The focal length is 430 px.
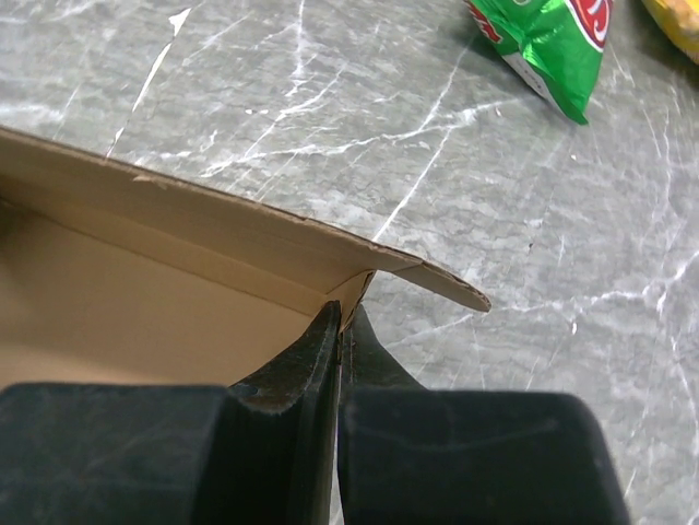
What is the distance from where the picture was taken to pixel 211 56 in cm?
30.9

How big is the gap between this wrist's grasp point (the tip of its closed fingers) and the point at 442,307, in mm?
154

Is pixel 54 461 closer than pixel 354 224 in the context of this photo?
Yes

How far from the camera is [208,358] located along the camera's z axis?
23.7 centimetres

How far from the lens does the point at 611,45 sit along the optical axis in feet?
1.439

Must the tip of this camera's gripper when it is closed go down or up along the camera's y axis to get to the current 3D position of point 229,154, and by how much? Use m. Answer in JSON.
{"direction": "up", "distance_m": 0.089}

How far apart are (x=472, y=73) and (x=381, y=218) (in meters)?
0.172

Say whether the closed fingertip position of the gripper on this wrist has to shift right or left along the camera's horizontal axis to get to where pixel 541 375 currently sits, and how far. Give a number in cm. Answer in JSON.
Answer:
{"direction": "right", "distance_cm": 13.0}

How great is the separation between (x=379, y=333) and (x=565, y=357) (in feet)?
0.451

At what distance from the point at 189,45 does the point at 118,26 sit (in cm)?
4.8

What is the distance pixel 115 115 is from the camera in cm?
27.5

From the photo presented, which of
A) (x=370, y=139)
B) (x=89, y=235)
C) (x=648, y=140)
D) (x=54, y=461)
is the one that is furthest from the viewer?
(x=648, y=140)

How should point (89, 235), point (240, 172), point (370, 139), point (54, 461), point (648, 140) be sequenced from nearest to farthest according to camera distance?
point (54, 461), point (89, 235), point (240, 172), point (370, 139), point (648, 140)

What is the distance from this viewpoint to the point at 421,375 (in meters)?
0.270

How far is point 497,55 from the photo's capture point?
38.8cm

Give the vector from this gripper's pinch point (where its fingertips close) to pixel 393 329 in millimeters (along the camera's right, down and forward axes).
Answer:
(28, 26, 126)

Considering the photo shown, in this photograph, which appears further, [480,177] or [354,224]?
[480,177]

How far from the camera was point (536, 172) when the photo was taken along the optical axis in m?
0.353

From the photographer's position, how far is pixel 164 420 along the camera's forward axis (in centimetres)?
3.2

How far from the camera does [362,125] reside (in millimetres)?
323

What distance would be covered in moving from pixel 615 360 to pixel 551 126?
202 mm

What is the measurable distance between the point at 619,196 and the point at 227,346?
342mm

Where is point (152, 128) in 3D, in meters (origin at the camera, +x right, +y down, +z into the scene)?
(-0.134, -0.086, 0.279)

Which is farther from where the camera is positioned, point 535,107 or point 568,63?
point 535,107

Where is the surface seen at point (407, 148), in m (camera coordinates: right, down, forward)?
(0.038, -0.085, 0.326)

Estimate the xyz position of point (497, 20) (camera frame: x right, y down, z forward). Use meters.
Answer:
(0.107, -0.184, 0.327)
